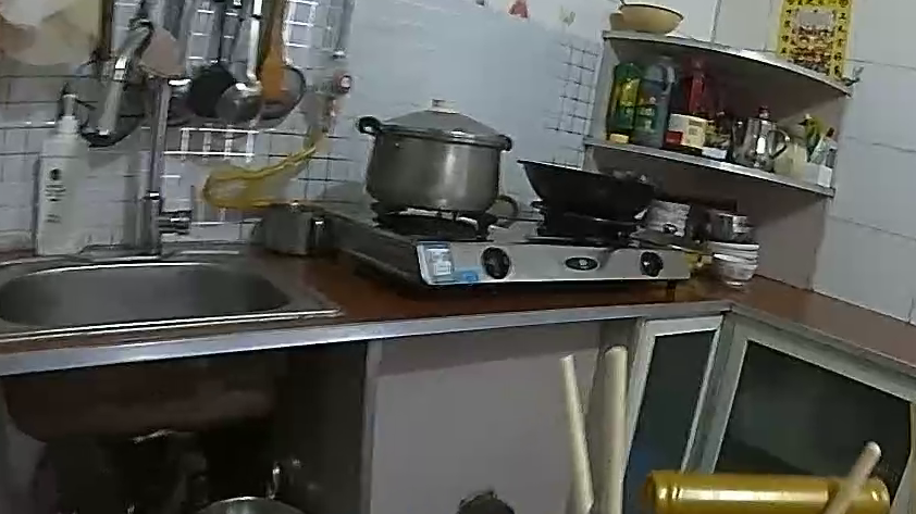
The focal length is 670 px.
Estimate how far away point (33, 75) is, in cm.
84.3
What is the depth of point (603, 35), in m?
1.760
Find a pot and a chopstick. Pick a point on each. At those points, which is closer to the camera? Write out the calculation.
Pot: at (435, 158), depth ≈ 109.9 cm
Chopstick: at (852, 481), depth ≈ 23.8 cm
Depths: 23.8 < 109.9
Answer: chopstick
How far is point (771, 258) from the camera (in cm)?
203.9
